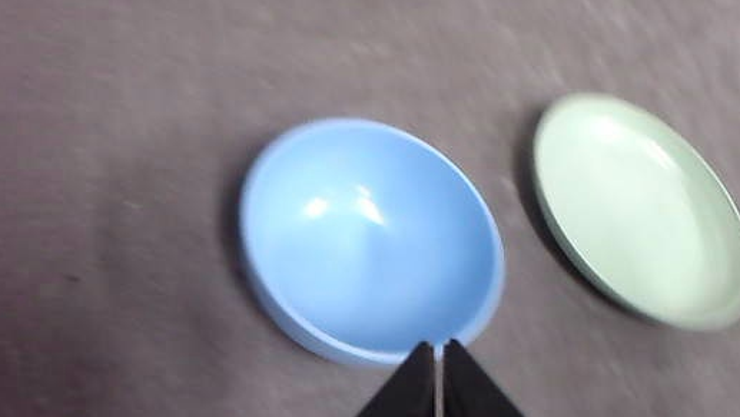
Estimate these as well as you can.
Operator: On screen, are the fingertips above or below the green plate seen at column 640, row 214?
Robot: below
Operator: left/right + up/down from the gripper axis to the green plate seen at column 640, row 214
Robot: right by 6.1 in, down by 4.5 in
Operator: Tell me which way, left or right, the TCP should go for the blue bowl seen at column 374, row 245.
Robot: left
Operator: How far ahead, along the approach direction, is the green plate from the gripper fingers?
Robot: 14.4 in
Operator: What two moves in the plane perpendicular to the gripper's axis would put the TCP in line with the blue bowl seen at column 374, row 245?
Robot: left by 1.5 in, down by 3.2 in
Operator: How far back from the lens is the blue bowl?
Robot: 14.6 in
